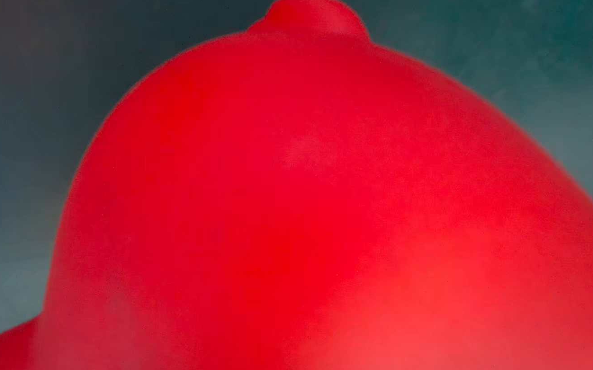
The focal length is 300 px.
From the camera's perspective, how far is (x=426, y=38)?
115mm

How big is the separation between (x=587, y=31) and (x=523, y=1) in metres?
0.028

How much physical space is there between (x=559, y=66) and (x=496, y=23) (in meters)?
0.031

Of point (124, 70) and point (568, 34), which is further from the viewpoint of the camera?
point (568, 34)

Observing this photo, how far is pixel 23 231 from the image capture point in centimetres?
10.9

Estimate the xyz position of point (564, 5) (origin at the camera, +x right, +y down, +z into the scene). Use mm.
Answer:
(90, -58, 121)

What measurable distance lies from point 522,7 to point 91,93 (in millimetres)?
153

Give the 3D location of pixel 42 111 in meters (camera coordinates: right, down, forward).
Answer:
(-0.092, -0.025, 0.094)

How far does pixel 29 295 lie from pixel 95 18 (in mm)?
119

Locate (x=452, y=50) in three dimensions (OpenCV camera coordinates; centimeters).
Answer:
(5.4, -4.5, 11.9)

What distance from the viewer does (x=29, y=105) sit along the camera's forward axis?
3.64 inches

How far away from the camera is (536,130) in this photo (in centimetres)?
13.9

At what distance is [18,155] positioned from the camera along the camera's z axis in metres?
0.097

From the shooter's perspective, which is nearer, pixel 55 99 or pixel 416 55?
pixel 55 99

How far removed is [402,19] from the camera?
111mm

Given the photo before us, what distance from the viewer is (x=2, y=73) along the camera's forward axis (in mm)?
87

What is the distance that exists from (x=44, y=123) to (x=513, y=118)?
17.9 cm

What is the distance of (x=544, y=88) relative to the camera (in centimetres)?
13.2

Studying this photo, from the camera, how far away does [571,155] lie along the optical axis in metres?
0.146

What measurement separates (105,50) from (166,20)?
0.023 meters
